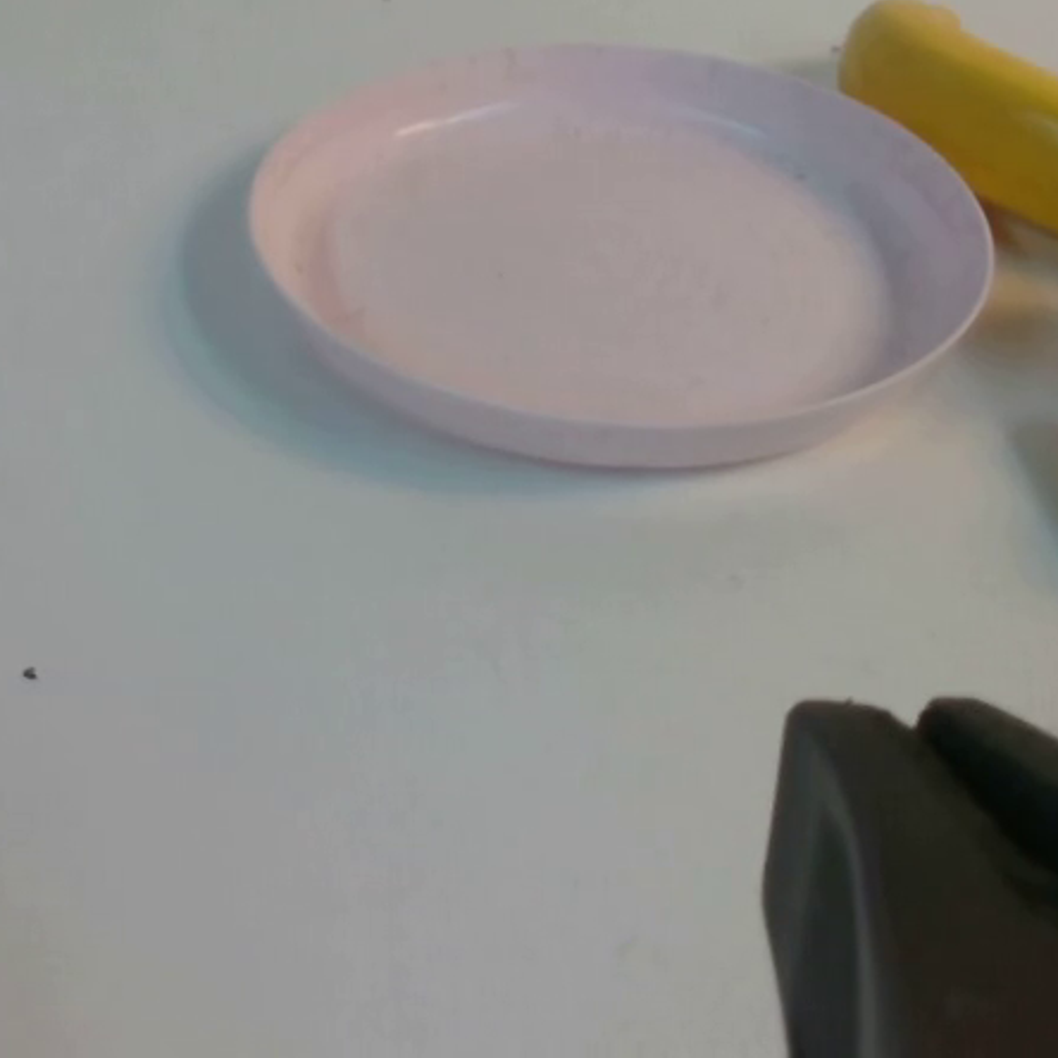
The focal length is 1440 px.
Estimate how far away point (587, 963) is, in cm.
23.7
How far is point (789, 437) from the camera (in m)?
0.317
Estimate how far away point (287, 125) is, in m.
0.450
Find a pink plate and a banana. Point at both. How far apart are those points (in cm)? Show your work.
Pink plate: at (613, 249), depth ≈ 38.7 cm
Banana: at (994, 115), depth ≈ 38.6 cm
Gap across the image ≈ 10.6 cm
Depth gap = 38.7 - 38.6 = 0.1 cm
Total distance = √(gap across the image² + depth gap²) = √(10.6² + 0.1²) = 10.6 cm
